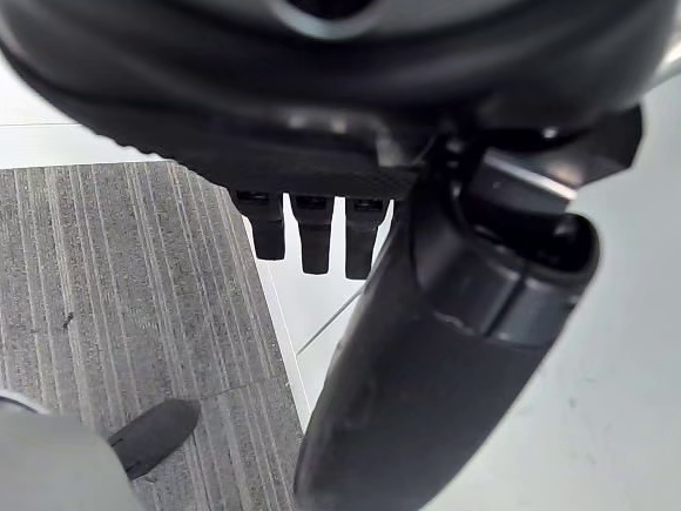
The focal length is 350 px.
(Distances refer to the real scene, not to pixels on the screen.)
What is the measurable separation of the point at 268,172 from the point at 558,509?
0.817 ft

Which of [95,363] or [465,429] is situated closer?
[465,429]

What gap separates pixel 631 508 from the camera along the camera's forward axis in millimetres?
150

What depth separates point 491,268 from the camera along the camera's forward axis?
0.167ft

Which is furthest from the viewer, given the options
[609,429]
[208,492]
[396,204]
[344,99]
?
[208,492]

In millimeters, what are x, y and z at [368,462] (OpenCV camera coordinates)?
(6, 44, 74)

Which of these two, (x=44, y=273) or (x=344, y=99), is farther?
(x=44, y=273)

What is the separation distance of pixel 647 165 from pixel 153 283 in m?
0.685

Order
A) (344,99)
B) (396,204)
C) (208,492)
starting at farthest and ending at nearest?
(208,492), (396,204), (344,99)

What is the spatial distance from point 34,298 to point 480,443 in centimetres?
74.0

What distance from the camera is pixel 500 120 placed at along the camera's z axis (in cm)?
5.3

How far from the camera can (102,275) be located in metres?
0.635

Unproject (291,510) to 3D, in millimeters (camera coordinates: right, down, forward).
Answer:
(-76, 402, 553)

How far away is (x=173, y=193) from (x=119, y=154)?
0.132 meters

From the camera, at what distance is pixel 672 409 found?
5.00 inches

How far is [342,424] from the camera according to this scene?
0.071 meters

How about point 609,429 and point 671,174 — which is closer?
point 671,174

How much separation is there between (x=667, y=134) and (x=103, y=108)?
6.10 inches

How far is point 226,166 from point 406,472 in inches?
2.90

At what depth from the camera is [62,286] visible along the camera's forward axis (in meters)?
0.617

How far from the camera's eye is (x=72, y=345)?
0.586m

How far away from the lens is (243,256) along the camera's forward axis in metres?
0.694

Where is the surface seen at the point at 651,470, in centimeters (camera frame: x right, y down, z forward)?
(13.4, 9.3, 13.9)
